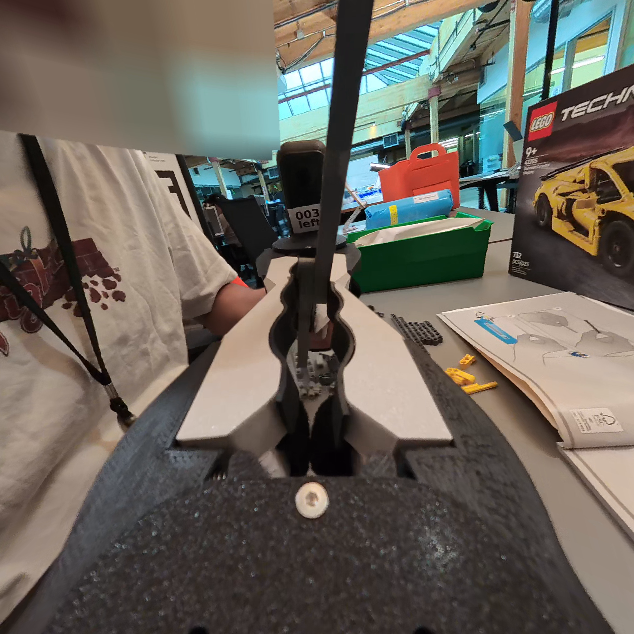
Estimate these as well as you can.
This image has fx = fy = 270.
is the spot at pixel (x=578, y=323) more distant from the lens than the spot at pixel (x=543, y=610)
Reply YES or NO.
Answer:
YES
Which is closer to where the photo was taken from, the spot at pixel (x=615, y=82) or the spot at pixel (x=627, y=421)?
Answer:
the spot at pixel (x=627, y=421)
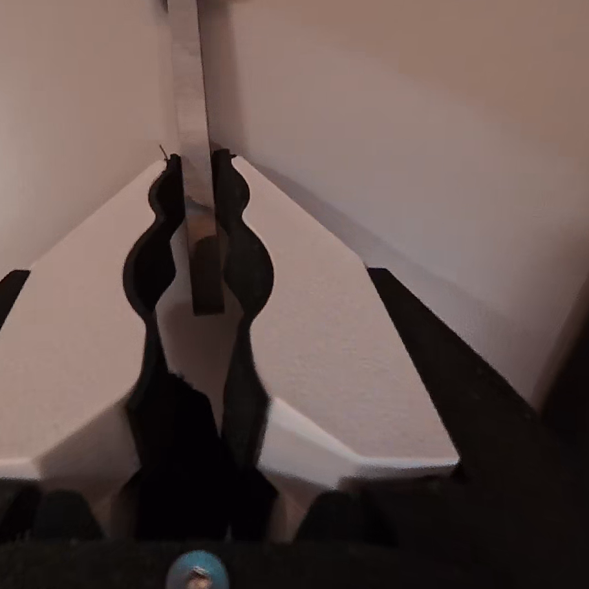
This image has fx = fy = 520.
is the spot at pixel (x=55, y=67) more distant from the lens than the spot at pixel (x=509, y=367)
Reply YES or NO.
Answer:
NO
Which is closer to where the photo was taken from, the spot at pixel (x=182, y=161) or the spot at pixel (x=156, y=242)?
Answer:
the spot at pixel (x=156, y=242)
